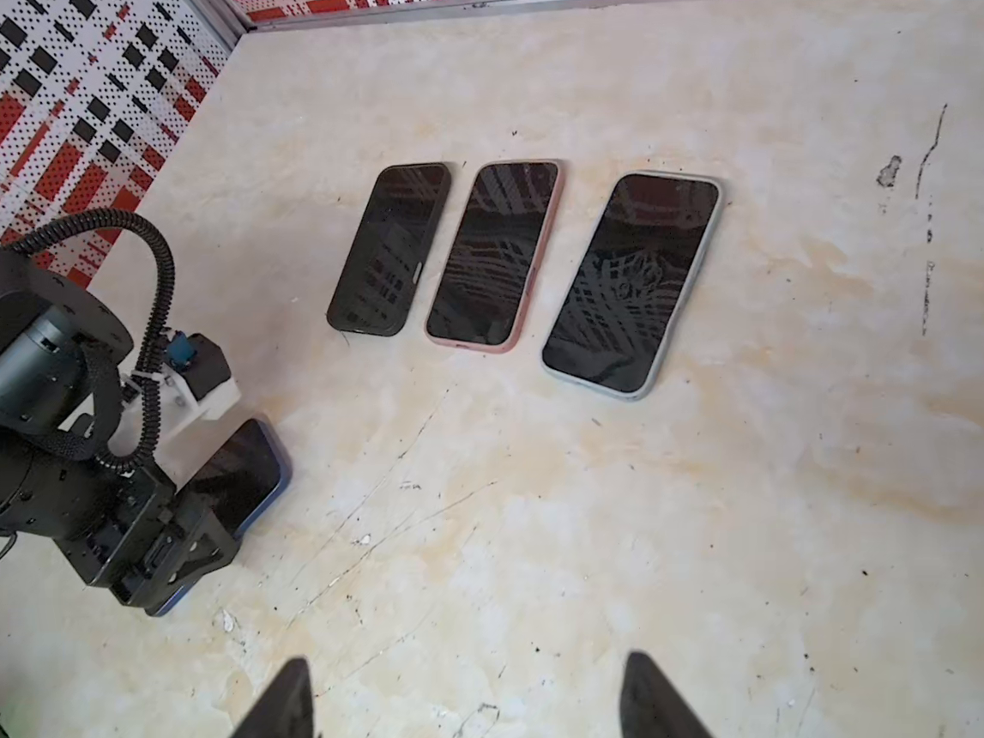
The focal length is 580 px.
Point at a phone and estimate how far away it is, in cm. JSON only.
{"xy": [610, 333], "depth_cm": 36.4}
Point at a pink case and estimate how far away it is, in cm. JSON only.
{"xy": [438, 341], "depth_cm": 42.3}
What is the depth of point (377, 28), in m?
0.63
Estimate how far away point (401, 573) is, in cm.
36.8
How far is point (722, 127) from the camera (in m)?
0.40
